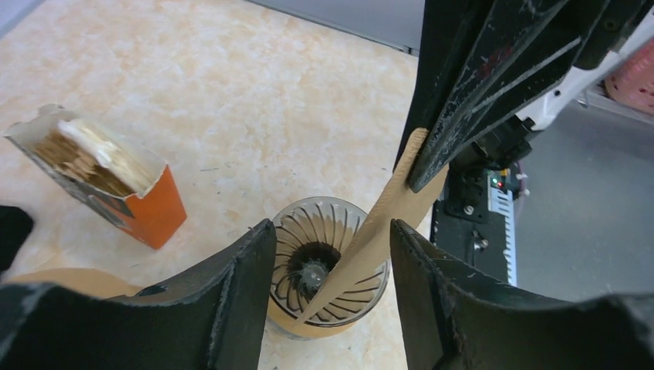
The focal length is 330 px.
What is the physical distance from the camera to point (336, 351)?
0.40 metres

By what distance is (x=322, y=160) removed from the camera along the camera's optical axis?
0.51 metres

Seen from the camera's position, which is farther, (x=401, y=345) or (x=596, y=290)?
(x=596, y=290)

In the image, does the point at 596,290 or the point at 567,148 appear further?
the point at 567,148

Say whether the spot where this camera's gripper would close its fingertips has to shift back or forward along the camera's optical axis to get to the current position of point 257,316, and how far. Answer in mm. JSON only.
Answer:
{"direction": "back", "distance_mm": 37}

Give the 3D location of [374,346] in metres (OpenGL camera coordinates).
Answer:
(0.051, -0.198, -0.407)

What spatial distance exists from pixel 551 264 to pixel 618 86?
0.47 m

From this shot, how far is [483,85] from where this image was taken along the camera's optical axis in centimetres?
10.6

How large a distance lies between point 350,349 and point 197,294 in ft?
1.24

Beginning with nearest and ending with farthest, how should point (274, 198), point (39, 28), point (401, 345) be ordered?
1. point (401, 345)
2. point (274, 198)
3. point (39, 28)

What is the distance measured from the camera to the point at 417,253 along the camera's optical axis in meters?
0.10

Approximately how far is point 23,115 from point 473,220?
661 millimetres

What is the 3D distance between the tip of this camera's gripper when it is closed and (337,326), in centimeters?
14.6

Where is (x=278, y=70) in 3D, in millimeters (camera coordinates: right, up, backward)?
(-95, 200, -580)

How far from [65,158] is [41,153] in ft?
0.07

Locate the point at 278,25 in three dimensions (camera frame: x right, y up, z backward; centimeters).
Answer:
(-10.3, 30.6, -63.4)

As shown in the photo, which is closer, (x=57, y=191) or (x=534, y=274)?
(x=57, y=191)

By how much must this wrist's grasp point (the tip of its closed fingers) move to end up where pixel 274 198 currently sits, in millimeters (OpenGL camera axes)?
(-81, 0, -320)

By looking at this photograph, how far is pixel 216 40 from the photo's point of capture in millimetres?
586

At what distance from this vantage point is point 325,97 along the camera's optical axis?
57.2 cm

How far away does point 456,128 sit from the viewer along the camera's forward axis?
121 millimetres

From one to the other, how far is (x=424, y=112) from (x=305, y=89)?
0.48 m

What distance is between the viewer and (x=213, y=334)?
7.2 centimetres

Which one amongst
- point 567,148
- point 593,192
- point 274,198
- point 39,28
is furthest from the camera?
point 567,148

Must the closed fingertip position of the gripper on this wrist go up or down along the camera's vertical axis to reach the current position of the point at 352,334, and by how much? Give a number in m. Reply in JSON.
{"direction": "down", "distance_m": 0.165}

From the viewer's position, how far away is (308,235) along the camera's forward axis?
1.071 feet

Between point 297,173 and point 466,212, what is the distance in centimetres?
26.4
